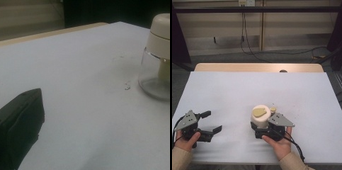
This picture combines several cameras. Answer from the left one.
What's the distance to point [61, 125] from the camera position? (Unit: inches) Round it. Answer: About 8 in.
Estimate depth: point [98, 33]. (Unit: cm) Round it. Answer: Estimated at 51 cm.
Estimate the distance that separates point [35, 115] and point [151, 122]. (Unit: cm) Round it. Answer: 17 cm
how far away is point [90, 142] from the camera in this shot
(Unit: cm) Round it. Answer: It's about 17 cm away.
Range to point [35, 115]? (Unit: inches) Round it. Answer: It's 3 in away.
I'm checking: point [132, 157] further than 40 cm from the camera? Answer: no
